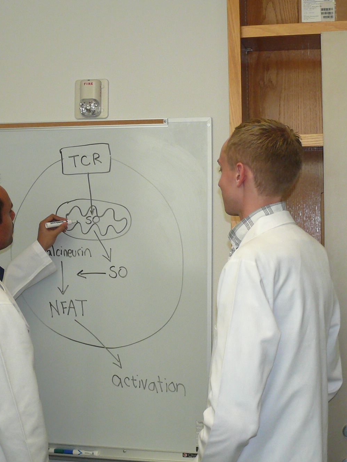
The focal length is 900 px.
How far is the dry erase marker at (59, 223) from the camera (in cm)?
315.0
